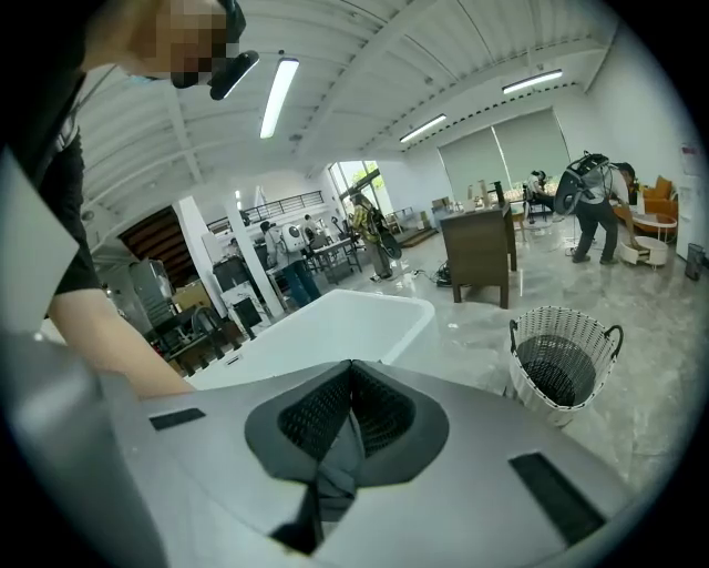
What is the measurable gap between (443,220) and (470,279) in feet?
1.681

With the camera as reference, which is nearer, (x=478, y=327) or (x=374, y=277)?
(x=478, y=327)

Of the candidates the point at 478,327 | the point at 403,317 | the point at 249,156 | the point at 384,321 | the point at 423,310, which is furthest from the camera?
the point at 249,156

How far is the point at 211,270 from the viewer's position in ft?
8.861

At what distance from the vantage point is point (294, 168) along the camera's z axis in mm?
2968

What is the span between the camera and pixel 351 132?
9.189 ft

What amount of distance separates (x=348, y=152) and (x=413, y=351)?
4591 millimetres

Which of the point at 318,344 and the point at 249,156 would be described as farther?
the point at 249,156

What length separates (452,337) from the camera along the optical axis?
1059mm

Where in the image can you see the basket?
[559, 367]

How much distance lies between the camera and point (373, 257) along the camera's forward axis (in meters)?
2.649

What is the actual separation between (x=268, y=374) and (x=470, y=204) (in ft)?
5.470

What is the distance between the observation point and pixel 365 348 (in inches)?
35.12

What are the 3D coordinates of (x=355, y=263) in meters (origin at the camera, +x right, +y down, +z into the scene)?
(-0.020, -0.411, 3.871)

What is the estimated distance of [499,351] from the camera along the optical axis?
30.83 inches

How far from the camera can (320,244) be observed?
137.75 inches

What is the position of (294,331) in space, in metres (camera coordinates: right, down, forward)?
(-0.340, 0.275, 0.874)

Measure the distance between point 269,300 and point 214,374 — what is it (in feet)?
7.645
